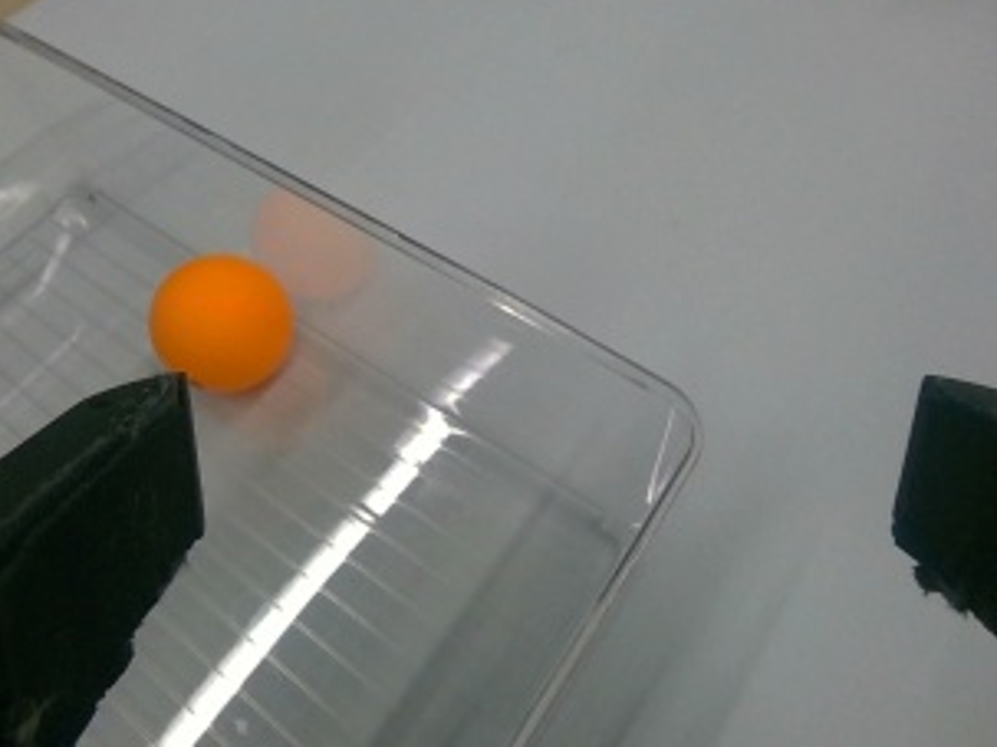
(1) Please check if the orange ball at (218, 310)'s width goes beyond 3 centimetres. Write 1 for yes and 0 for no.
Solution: 1
